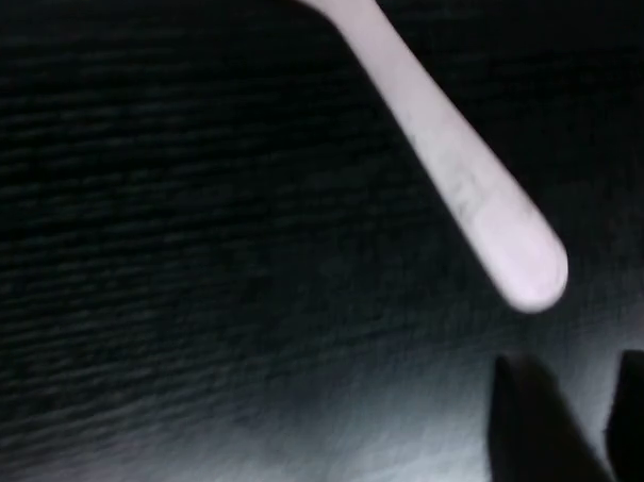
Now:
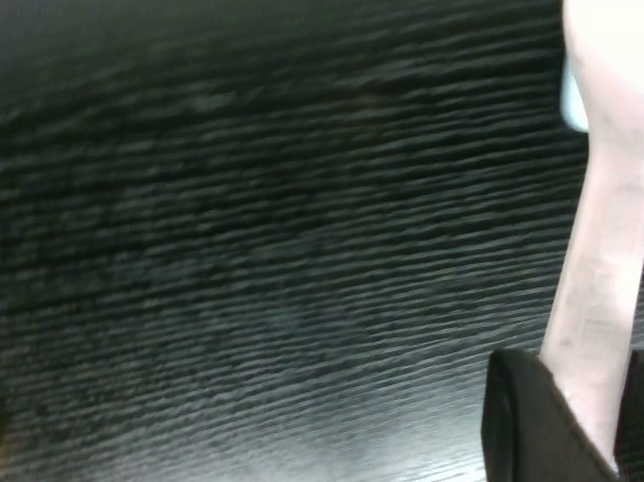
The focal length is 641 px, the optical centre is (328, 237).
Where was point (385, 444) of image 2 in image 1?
[439, 425]
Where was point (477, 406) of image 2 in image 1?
hidden
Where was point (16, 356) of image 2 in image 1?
out of view
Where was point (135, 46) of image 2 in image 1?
out of view
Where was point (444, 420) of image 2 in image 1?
hidden
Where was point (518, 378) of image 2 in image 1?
on the gripper
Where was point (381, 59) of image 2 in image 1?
out of view
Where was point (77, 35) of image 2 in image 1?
out of view
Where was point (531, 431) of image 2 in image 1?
on the gripper
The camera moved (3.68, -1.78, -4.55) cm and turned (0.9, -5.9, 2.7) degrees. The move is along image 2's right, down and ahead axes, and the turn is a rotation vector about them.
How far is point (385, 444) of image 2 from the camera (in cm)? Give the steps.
Match in image 1: (439, 425)
Lens distortion: small
With the camera's turn undone = (439, 425) rotated by (-0.9, 5.9, -2.7) degrees = (518, 434)
Parallax in x = 518 - 385 = 133 px
Pixels from centre = 518 - 328 = 190 px
Depth = (focal length * move right - pixels from centre * move ahead) / parallax = (641 * 3.68 - 190 * (-4.55)) / 133 = (2358.88 - (-864.5)) / 133 = 3223.38 / 133 = 24.2 cm
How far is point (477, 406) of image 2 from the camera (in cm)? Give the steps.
Match in image 1: hidden, so can't triangulate
Estimated depth ≈ 24.9 cm
